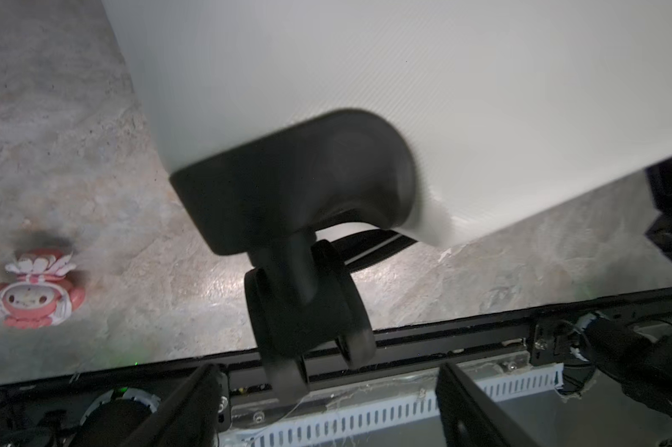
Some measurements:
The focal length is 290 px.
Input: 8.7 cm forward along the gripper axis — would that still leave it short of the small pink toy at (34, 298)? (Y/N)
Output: Y
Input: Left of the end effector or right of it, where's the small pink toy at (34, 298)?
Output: left
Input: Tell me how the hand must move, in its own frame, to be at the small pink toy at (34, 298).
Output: 23.5 cm left, then 7.4 cm down, then 10.9 cm forward
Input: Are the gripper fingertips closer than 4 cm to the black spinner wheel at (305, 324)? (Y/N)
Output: Y
